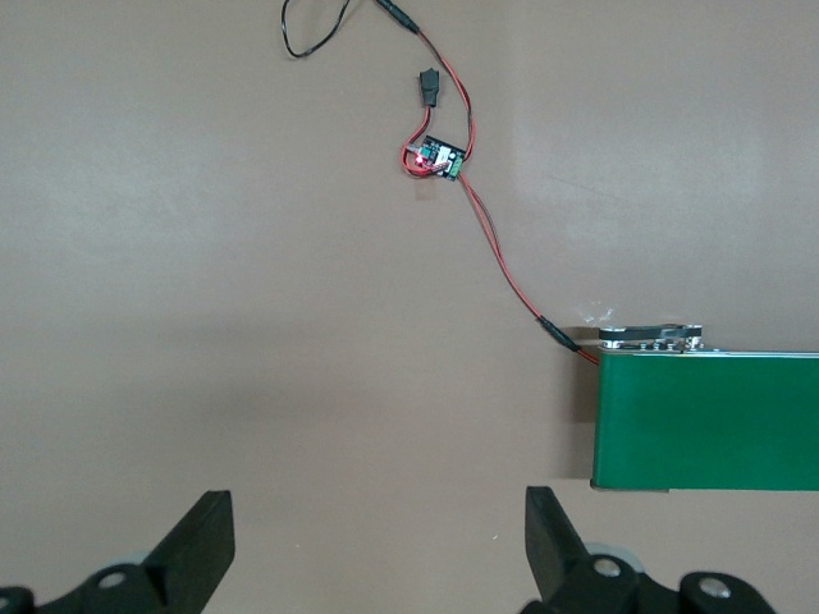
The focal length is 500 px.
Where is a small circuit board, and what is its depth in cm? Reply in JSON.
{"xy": [437, 152], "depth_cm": 55.1}
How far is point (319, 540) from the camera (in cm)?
62.5
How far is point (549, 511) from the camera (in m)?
0.131
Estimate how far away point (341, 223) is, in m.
0.573
